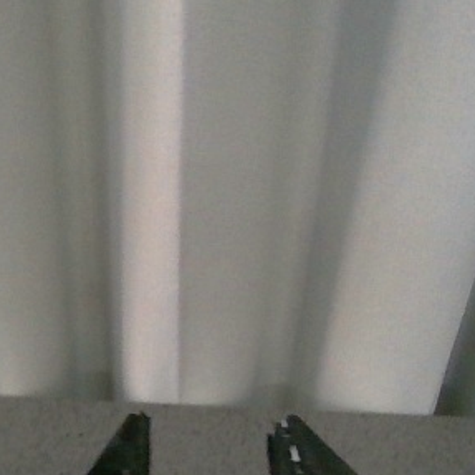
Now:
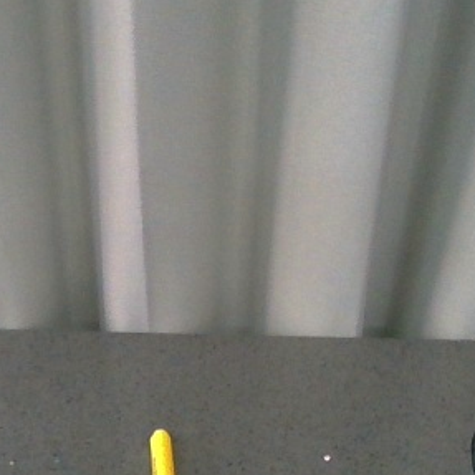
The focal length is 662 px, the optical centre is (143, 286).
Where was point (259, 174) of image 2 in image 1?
[321, 217]
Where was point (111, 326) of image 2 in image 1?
[131, 395]
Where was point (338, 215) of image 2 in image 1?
[426, 278]
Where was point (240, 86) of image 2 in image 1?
[308, 110]
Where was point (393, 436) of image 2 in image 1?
out of view
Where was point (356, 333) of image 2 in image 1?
[430, 410]
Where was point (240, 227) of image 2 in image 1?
[293, 278]
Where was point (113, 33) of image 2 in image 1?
[154, 45]
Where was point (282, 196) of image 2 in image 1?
[352, 248]
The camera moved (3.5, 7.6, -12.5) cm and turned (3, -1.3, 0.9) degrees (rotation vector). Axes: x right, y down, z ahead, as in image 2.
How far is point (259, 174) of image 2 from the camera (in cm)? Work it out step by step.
Match in image 1: (321, 217)
Lens distortion: small
With the camera's turn undone = (321, 217) rotated by (-3, 1.3, -0.9) degrees = (336, 249)
Disparity in x = 336 − 259 = 77 px
Pixels from centre = 336 − 143 = 193 px
Depth = (focal length × move right − pixels from centre × move ahead) / disparity = (662 × 3.5 − 193 × (-12.5)) / 77 = (2317 − (-2412.5)) / 77 = 4729.5 / 77 = 61.4 cm
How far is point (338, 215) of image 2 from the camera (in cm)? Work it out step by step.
Match in image 1: (426, 278)
Lens distortion: small
With the camera's turn undone = (426, 278) rotated by (-3, 1.3, -0.9) degrees = (444, 308)
Disparity in x = 444 − 338 = 106 px
Pixels from centre = 444 − 143 = 301 px
Depth = (focal length × move right − pixels from centre × move ahead) / disparity = (662 × 3.5 − 301 × (-12.5)) / 106 = (2317 − (-3762.5)) / 106 = 6079.5 / 106 = 57.4 cm
